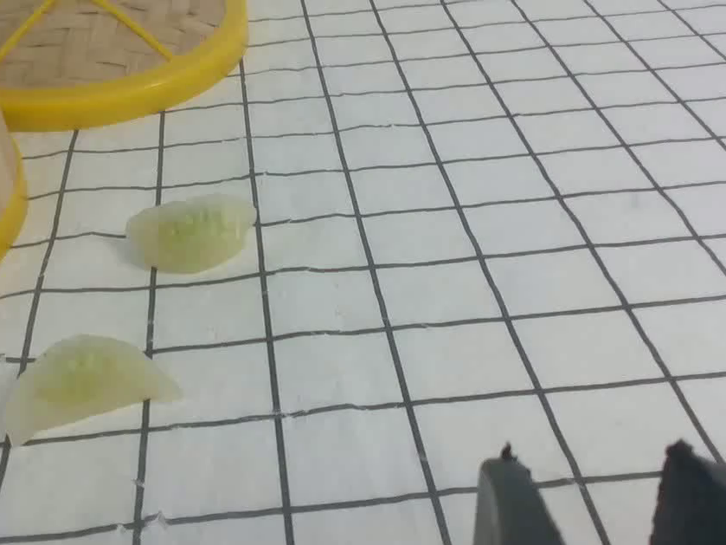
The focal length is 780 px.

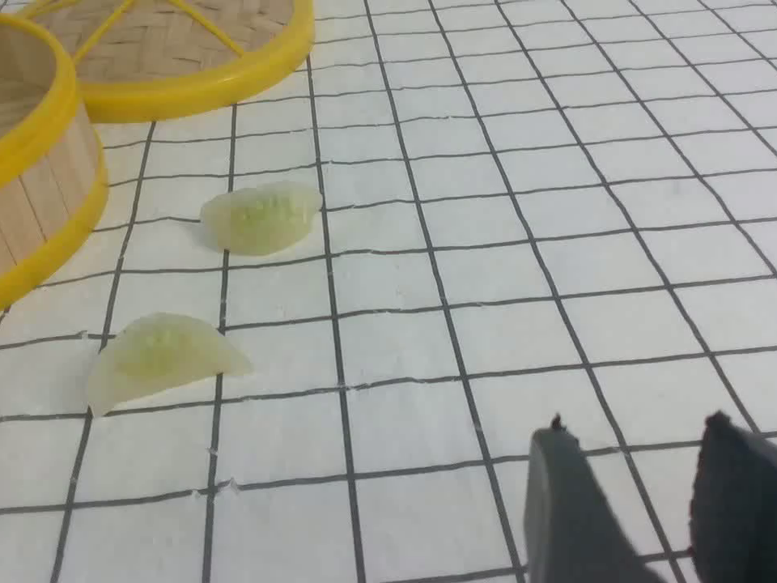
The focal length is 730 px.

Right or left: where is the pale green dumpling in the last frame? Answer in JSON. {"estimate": "left"}
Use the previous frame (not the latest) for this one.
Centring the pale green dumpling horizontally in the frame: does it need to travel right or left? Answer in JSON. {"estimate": "right"}
